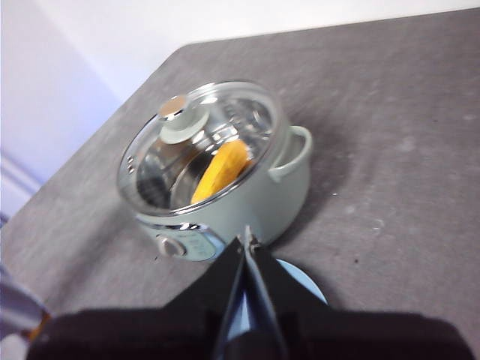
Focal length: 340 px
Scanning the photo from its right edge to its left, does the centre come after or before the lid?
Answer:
Before
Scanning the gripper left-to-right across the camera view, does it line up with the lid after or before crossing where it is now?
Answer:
Before
